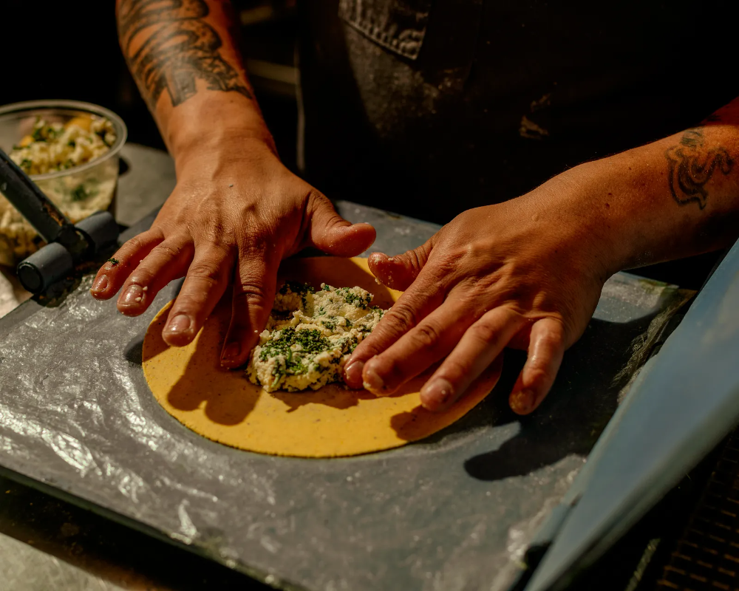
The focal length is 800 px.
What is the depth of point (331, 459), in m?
0.50
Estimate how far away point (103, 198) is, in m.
0.71
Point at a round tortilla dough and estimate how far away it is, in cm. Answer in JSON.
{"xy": [284, 410], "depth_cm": 52.4}
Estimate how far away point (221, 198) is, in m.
0.60
